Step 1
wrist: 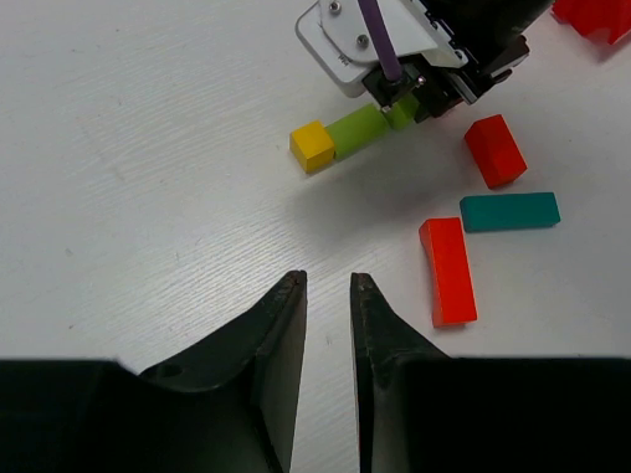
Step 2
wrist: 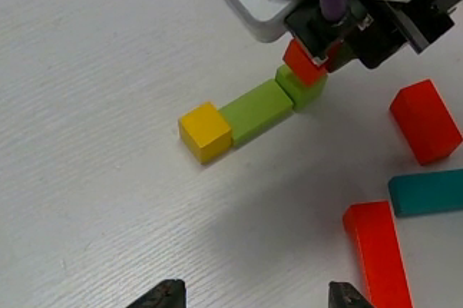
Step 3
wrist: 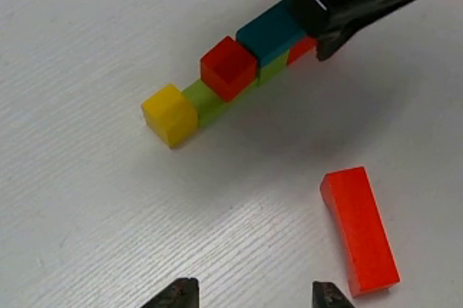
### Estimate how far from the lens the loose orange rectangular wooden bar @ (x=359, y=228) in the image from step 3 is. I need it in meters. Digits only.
0.338

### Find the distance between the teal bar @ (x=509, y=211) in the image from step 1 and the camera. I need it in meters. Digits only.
0.376

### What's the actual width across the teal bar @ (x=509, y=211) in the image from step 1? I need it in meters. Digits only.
0.028

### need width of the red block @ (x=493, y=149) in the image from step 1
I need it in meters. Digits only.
0.035

